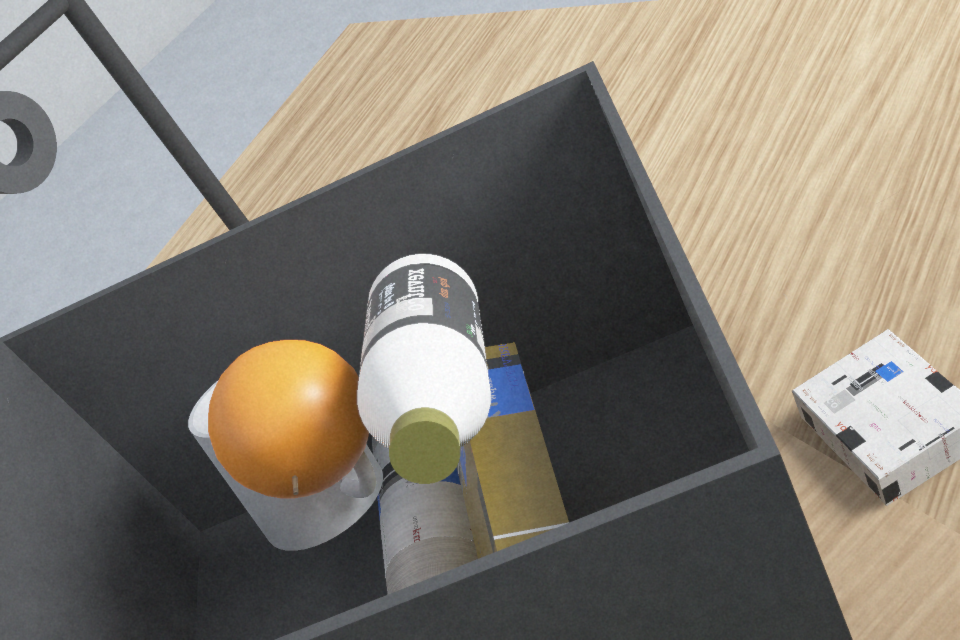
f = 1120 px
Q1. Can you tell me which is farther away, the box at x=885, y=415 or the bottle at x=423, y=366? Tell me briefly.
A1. Farther: the box

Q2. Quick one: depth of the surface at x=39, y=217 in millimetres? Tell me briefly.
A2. The surface at x=39, y=217 sits about 3368 millimetres away.

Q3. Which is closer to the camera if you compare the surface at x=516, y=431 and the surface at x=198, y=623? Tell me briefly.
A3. The surface at x=516, y=431 is closer.

